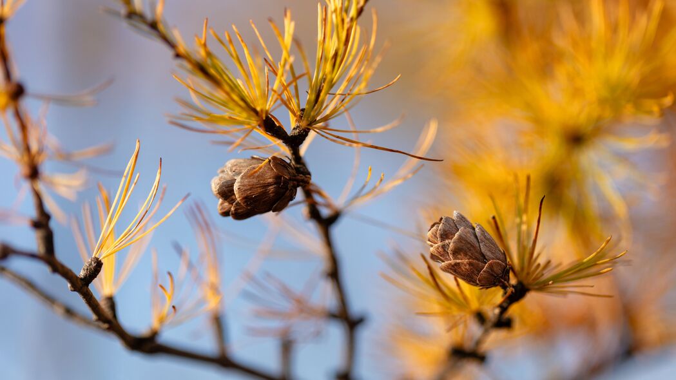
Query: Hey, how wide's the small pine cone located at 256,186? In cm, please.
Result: Roughly 1.2 cm.
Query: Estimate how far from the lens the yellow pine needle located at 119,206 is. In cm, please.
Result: Roughly 18.9 cm.
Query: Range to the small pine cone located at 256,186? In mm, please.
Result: Roughly 179 mm.
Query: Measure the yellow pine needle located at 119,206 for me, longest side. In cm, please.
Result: Roughly 2.4 cm.
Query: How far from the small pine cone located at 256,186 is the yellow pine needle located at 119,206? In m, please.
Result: Roughly 0.032 m.
